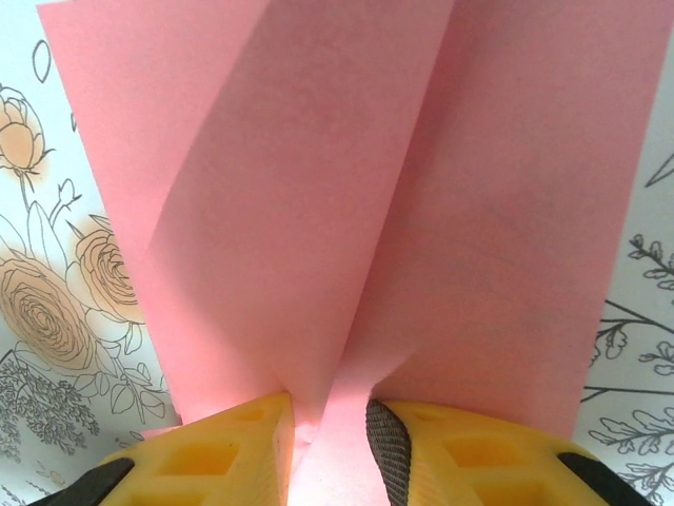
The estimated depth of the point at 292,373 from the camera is 9.3 cm.
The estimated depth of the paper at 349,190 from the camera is 6.9 cm.
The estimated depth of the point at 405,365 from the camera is 8.1 cm.
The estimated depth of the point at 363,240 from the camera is 7.3 cm.
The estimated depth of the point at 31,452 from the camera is 16.7 cm.
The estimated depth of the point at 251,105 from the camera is 6.8 cm.
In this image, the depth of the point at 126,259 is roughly 9.7 cm.
